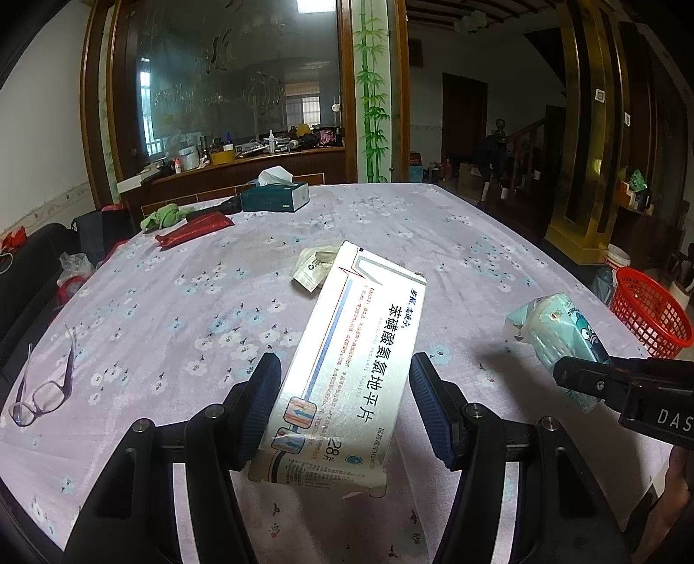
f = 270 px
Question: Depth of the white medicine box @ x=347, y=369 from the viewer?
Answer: 10.9 centimeters

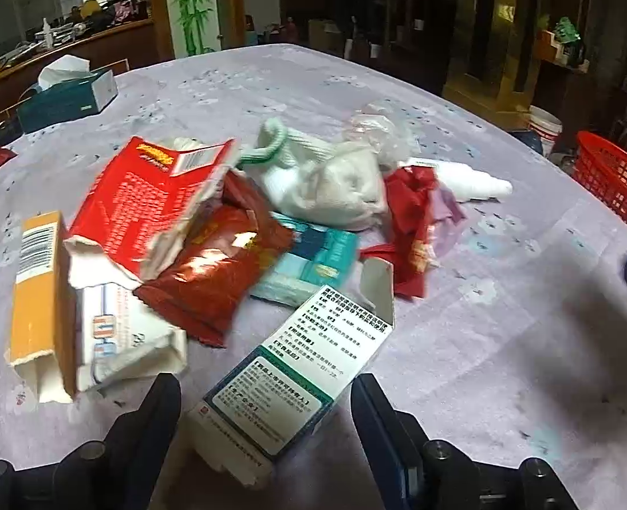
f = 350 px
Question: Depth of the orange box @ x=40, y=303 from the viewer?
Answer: 11.8 centimeters

